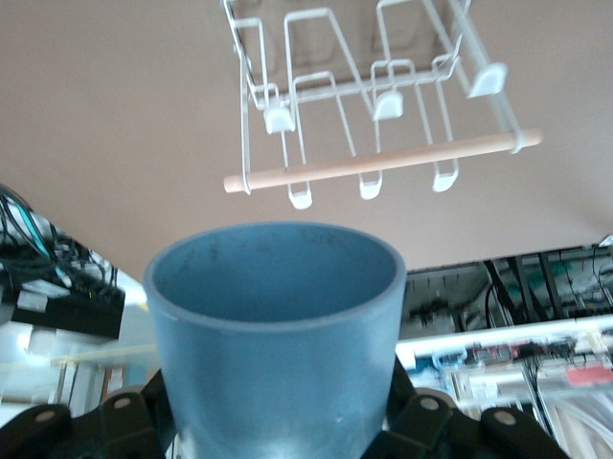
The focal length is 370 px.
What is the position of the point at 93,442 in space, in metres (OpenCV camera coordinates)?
(-0.059, 0.057, 0.101)

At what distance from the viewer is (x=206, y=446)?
9.6 cm

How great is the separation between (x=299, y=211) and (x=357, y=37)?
33.9 centimetres

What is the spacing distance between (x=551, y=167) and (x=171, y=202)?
63.9 centimetres

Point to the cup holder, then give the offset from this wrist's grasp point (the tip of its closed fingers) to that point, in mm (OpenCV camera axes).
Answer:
[389,107], offset (67, -152, 99)

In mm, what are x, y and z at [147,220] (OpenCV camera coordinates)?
(-283, -23, 648)

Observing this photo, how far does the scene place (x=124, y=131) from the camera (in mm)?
466

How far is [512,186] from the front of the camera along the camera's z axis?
663 mm

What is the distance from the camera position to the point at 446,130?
520 mm

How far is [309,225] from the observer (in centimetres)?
13.8

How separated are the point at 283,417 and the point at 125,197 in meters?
0.582

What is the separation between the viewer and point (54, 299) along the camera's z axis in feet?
2.560

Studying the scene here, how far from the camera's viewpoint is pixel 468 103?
0.482m

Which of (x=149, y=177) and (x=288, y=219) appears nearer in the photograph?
(x=149, y=177)

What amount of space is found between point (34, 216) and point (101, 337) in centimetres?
34.8

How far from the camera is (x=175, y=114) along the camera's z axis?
452 mm

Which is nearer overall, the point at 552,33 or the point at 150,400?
the point at 150,400

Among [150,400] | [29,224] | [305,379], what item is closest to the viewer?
[305,379]
